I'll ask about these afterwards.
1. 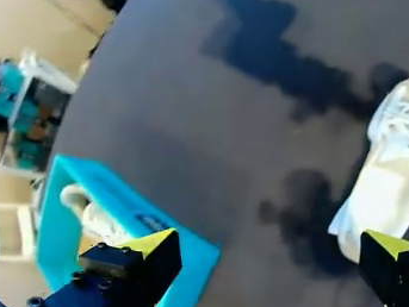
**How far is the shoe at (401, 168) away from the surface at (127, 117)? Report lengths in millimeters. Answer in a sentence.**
The distance of the shoe at (401, 168) from the surface at (127, 117) is about 564 mm.

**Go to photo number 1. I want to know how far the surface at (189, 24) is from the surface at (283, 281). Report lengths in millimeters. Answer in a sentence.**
In the real scene, the surface at (189, 24) and the surface at (283, 281) are separated by 582 mm, point to point.

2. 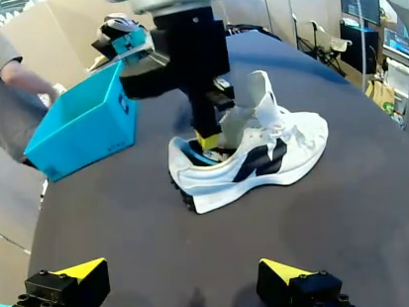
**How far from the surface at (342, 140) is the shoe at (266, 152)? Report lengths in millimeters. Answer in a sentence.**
The shoe at (266, 152) and the surface at (342, 140) are 206 mm apart.

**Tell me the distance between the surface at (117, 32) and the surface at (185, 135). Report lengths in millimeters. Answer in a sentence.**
The vector from the surface at (117, 32) to the surface at (185, 135) has a length of 1677 mm.

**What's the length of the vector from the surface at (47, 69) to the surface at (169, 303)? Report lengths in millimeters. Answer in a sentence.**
The 3D distance between the surface at (47, 69) and the surface at (169, 303) comes to 2706 mm.

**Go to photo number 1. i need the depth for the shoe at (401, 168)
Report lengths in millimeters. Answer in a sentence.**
From the lens, the shoe at (401, 168) is about 270 mm away.

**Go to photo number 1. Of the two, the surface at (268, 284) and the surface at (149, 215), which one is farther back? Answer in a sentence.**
Ranking the surface at (268, 284) and the surface at (149, 215) by depth, the farther comes out as the surface at (149, 215).

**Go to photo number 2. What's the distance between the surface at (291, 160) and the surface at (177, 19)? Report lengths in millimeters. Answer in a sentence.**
Measured in 3D, the distance from the surface at (291, 160) to the surface at (177, 19) is 250 mm.

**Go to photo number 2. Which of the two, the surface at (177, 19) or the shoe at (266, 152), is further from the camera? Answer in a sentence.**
Depth comparison of the surface at (177, 19) and the shoe at (266, 152): the farther is the shoe at (266, 152).

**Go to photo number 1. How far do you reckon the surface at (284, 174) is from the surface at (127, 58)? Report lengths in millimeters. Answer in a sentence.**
Between the surface at (284, 174) and the surface at (127, 58), the distance is 515 mm.

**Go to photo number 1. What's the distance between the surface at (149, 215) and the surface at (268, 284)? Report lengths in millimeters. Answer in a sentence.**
The straight-line distance between the surface at (149, 215) and the surface at (268, 284) is 235 mm.

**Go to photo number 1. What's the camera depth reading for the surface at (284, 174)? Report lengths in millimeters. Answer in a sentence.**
The z-distance from the camera to the surface at (284, 174) is 392 mm.

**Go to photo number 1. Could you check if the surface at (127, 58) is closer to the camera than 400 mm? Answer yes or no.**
No.

